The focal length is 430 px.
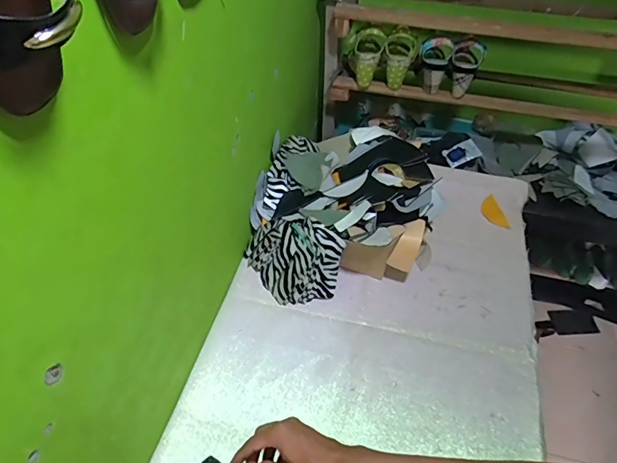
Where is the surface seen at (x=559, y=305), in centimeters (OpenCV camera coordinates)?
(98.1, 29.1, 168.2)

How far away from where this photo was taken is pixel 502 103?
3.700ft

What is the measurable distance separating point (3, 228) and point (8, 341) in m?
0.099

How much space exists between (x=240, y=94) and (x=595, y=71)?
3.405 ft

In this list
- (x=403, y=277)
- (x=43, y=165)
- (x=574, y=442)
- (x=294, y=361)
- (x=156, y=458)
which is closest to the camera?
(x=43, y=165)

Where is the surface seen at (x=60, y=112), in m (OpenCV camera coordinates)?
(-0.201, -0.097, 0.349)

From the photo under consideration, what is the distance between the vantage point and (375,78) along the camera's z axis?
118.8cm

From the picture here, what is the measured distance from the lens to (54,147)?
351mm

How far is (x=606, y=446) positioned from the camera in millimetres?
1348

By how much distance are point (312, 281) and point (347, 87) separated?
61.6 centimetres

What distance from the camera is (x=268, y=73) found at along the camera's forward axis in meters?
0.866

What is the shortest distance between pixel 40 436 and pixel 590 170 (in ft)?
4.723

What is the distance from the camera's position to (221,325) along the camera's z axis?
825mm

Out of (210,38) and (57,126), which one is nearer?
(57,126)

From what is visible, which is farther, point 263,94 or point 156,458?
point 263,94

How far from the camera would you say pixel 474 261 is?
933mm

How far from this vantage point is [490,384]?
75.4 cm

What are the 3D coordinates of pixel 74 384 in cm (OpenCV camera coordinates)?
(-24.3, 15.9, 44.7)

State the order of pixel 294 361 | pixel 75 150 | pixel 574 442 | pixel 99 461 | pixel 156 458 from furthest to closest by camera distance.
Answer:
1. pixel 574 442
2. pixel 294 361
3. pixel 156 458
4. pixel 99 461
5. pixel 75 150

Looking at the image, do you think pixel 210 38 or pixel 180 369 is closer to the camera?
pixel 210 38

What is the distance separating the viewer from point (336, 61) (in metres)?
1.195

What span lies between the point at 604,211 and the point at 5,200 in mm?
1350

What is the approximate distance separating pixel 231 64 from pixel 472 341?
651 mm
